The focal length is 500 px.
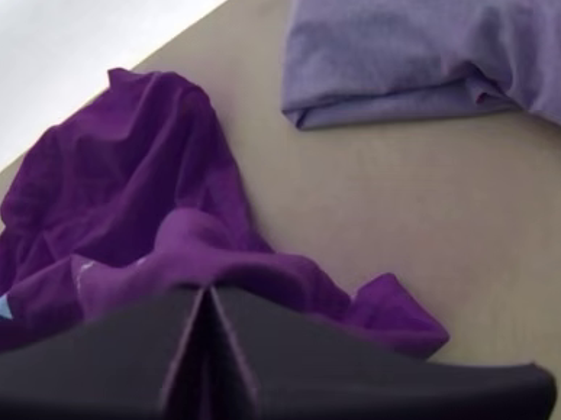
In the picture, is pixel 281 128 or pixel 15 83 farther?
pixel 15 83

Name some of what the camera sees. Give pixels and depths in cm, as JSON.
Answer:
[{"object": "t-shirt", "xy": [135, 165], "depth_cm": 36.7}]

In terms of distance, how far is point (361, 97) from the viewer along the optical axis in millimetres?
325

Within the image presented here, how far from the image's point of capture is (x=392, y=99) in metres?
0.32

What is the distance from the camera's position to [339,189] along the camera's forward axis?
0.33 meters

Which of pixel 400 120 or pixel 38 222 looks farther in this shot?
pixel 38 222

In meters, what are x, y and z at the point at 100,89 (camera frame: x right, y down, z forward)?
(-0.198, -0.133, 0.514)

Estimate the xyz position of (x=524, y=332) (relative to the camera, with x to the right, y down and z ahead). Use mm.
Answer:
(137, 70, 249)

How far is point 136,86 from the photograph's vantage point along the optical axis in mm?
373

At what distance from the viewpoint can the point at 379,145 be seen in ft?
1.06

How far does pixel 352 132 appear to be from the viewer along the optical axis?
0.33 meters

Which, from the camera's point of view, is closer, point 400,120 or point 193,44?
point 400,120

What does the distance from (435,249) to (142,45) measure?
0.37 m

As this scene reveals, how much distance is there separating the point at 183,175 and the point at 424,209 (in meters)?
0.17

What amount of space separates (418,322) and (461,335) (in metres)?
0.03

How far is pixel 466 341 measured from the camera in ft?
0.86

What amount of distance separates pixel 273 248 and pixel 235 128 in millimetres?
102

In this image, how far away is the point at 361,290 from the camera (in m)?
0.28
